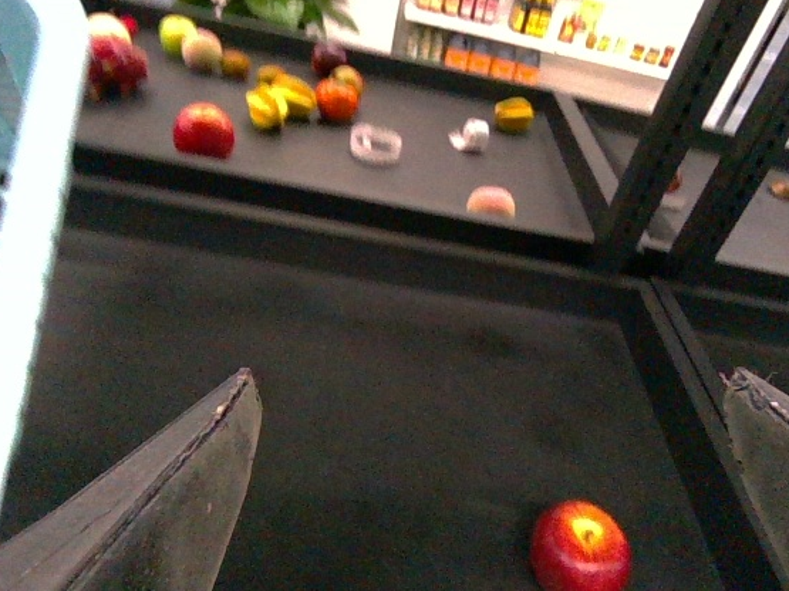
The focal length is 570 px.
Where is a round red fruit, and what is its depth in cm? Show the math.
Location: (580, 543)
Endpoints: (530, 545), (629, 545)
Apparent size = 629 - 530 = 99 px
Actual size ≈ 8.3 cm
Distance = focal length × actual size / apparent size = 570 × 8.3 / 99 = 47.8 cm
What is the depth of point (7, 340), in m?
0.187
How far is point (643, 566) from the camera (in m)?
0.517
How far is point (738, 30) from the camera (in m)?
0.630
